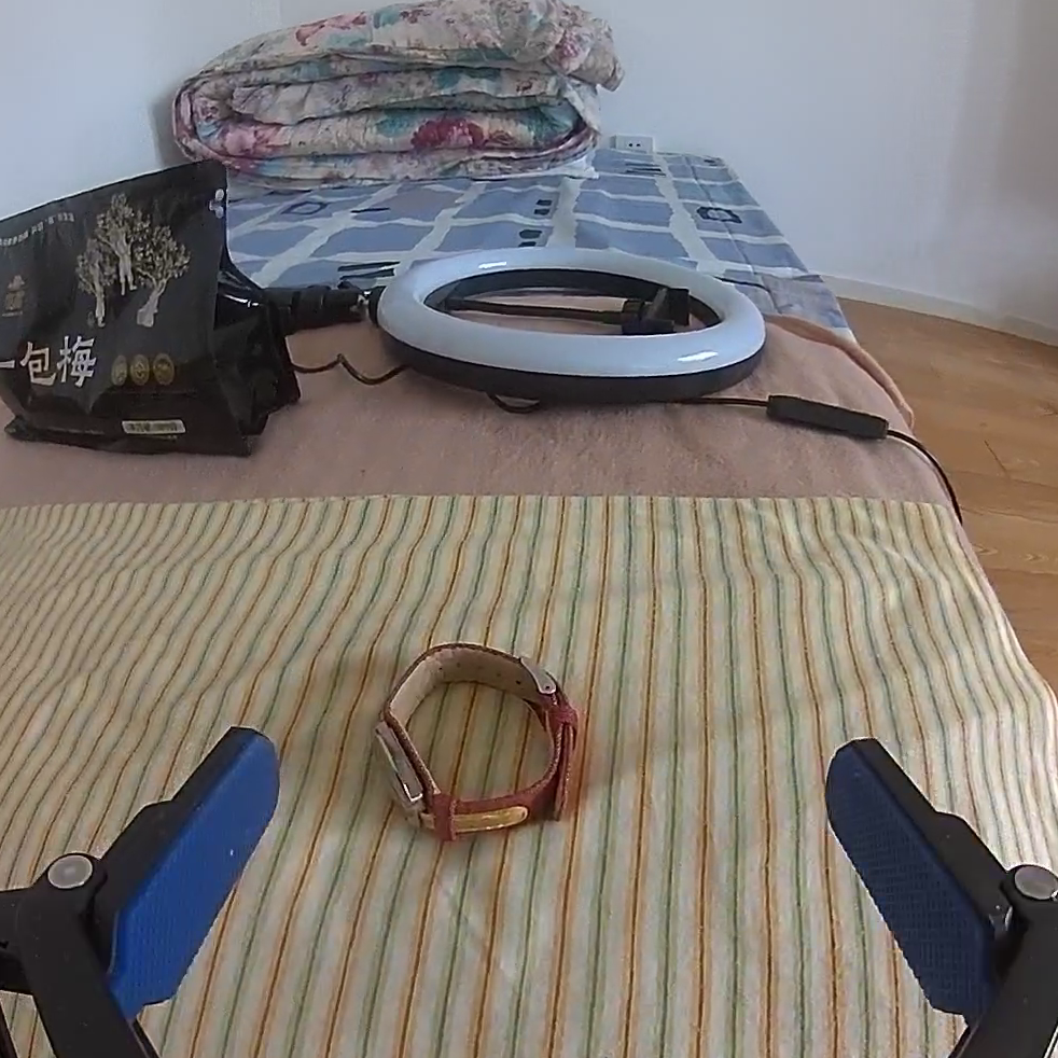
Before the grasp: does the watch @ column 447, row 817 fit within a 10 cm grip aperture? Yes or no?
yes
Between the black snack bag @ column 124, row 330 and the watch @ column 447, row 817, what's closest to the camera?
watch
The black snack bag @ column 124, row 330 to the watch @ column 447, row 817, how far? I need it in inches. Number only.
12.1
